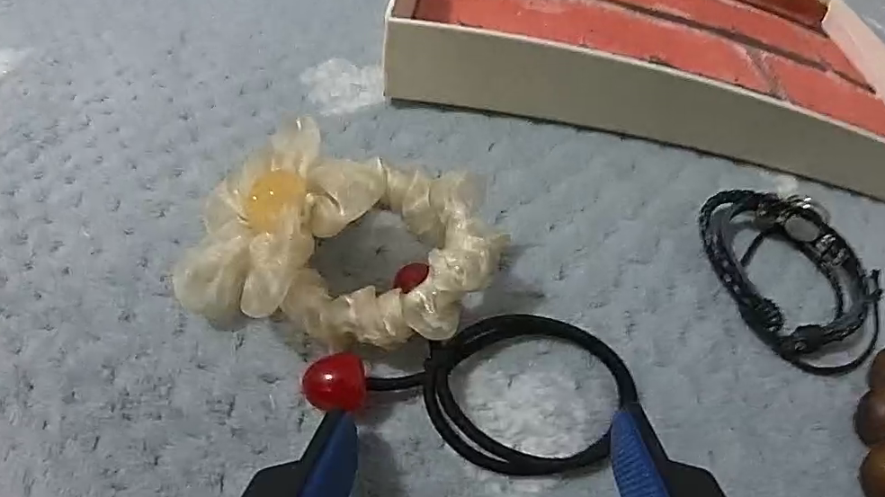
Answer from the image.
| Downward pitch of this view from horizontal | 50 degrees |
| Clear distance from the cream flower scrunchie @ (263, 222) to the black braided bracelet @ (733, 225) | 77 millimeters |
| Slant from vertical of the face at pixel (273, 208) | 66 degrees |
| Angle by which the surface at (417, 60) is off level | 88 degrees |
